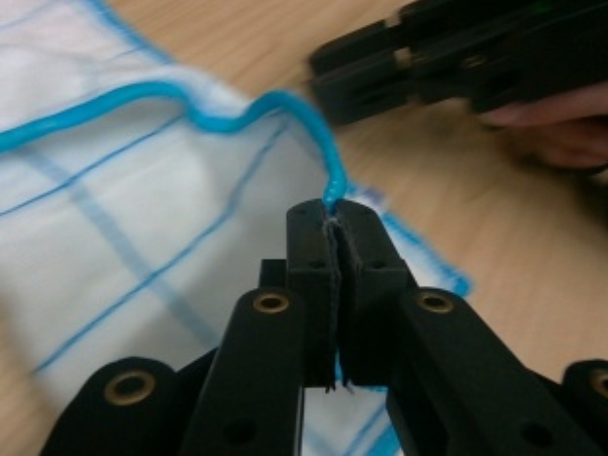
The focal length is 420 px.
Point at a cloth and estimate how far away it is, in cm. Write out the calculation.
Location: (92, 180)
Endpoints: (2, 313), (225, 87)
Apparent size = sqrt((225 - 2)^2 + (313 - 87)^2) = 317 px
True size ≈ 12.8 cm
Depth = focal length * true size / apparent size = 420 * 12.8 / 317 = 17.0 cm
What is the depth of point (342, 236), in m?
0.094
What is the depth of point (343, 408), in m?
0.140
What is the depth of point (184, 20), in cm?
22.2
